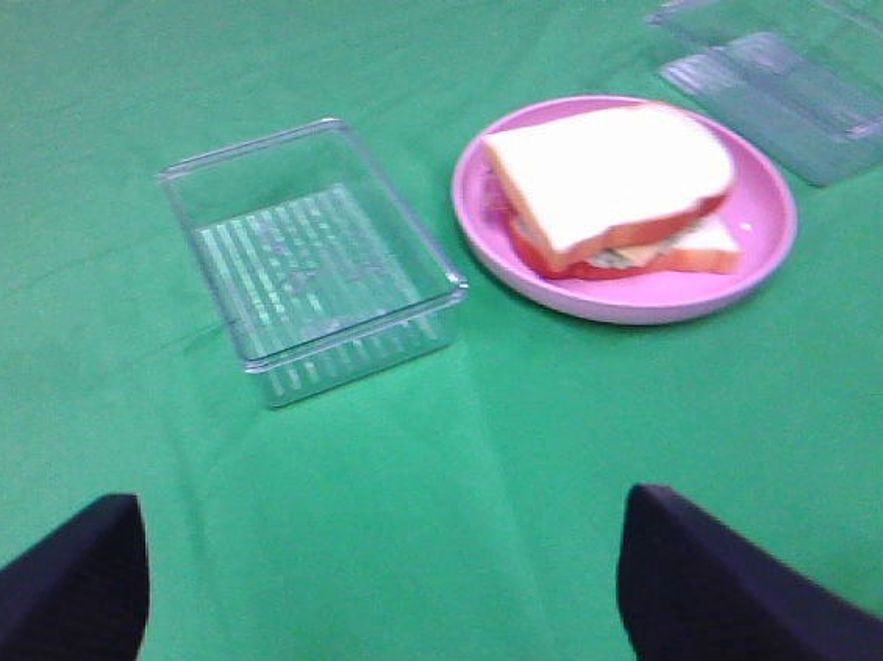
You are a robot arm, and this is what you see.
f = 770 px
1. Before I pick it up, is the white bread slice at column 596, row 180 wider than 6 cm? Answer yes or no.
Yes
2. How far from the camera would you say the white bread slice at column 596, row 180 is, in cm?
47.5 cm
